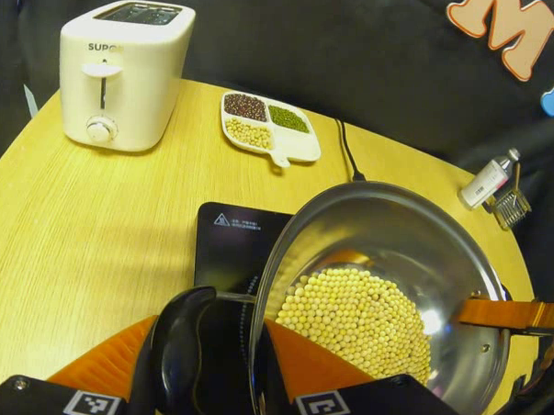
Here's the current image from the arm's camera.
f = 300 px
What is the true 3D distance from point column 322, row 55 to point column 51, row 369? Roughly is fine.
Roughly 59 centimetres.

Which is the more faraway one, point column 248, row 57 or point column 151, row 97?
Probably point column 248, row 57.

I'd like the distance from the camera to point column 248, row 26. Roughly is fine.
Depth: 39 centimetres.

